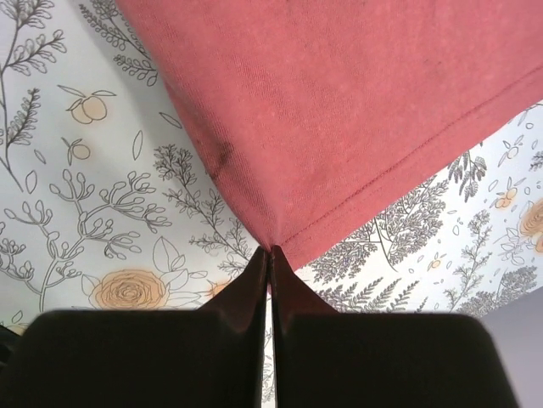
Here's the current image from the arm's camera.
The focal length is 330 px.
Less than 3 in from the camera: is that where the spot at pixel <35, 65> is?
no
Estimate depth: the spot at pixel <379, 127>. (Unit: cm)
16.9 cm
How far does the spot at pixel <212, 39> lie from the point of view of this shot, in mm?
124 mm
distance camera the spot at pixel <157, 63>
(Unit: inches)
4.9 in
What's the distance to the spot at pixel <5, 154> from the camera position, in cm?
13.3 cm
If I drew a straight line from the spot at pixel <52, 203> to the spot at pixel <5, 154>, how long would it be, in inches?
1.1 in
